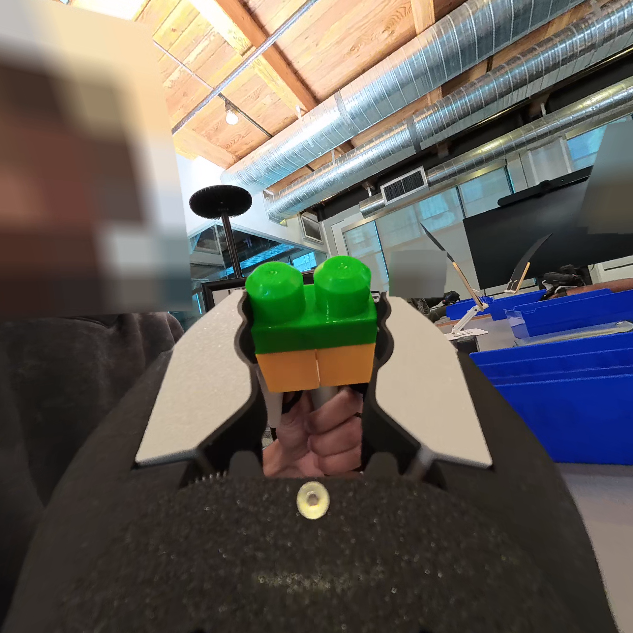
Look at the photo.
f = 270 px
1. Which one is farther, camera-wise: the spot at pixel [303, 189] or the spot at pixel [274, 55]? Reply in plain English.
Of the spot at pixel [303, 189] and the spot at pixel [274, 55], the more distant from the viewpoint is the spot at pixel [303, 189].
2. Estimate the camera's range to the spot at pixel [166, 47]. Reply in plain English.
Seen from the camera, the spot at pixel [166, 47] lies at a depth of 216 cm.
3. How far does the spot at pixel [446, 187] lie from the point of view of this shot? Reply in plain English.
The camera is separated from the spot at pixel [446, 187] by 459 cm.
4. How much more remote from the camera is the spot at pixel [560, 95] than the spot at pixel [362, 8]? Reply in plain English.
The distance from the camera to the spot at pixel [560, 95] exceeds that to the spot at pixel [362, 8] by 135 cm.
5. If I'm looking through this camera, how far away is the spot at pixel [381, 73]? Reply in plain English.
In this image, the depth of the spot at pixel [381, 73] is roughly 230 cm.
